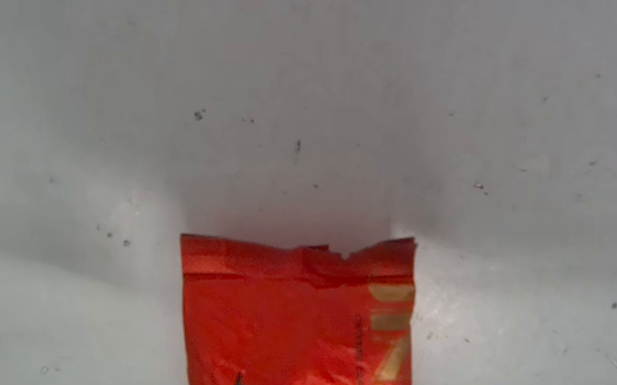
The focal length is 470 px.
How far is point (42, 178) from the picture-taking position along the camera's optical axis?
0.365ft

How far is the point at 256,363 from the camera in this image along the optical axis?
0.112m

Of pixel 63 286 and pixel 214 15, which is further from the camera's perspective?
pixel 63 286

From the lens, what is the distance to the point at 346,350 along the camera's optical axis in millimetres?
114

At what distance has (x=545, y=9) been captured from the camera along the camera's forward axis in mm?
103

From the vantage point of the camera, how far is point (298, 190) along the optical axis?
0.383 feet

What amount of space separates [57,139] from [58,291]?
0.129ft

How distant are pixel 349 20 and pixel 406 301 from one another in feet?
0.201

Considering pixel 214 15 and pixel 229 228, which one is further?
pixel 229 228

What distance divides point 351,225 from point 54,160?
0.073 metres

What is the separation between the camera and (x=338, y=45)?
0.103 metres

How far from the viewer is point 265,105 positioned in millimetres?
108

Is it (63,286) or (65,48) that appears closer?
(65,48)

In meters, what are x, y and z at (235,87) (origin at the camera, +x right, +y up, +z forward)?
(-0.016, 0.023, 0.106)

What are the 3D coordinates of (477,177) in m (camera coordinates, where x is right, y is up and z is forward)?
(0.041, 0.004, 0.118)

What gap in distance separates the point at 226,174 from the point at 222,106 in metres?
0.016

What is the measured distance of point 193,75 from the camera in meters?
0.104

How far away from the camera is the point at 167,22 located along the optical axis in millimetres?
99

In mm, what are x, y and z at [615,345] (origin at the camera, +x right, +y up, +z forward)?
(85, -39, 139)

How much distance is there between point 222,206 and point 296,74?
0.117ft
